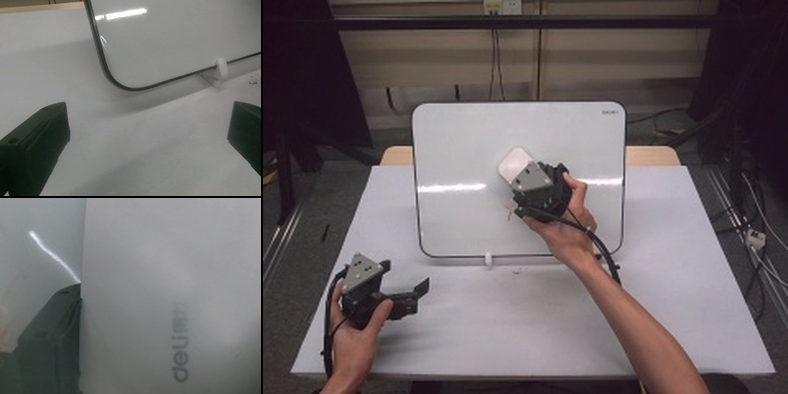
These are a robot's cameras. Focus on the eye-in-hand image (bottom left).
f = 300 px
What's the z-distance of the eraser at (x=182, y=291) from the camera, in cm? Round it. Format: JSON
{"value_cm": 8}
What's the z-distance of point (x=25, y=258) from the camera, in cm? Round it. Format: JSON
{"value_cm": 12}
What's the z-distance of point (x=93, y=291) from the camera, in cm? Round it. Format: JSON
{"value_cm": 9}
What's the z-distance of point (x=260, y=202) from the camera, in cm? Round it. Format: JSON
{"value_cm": 9}
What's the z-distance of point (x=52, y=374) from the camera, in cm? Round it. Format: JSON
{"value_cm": 7}
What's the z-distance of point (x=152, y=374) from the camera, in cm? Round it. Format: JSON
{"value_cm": 8}
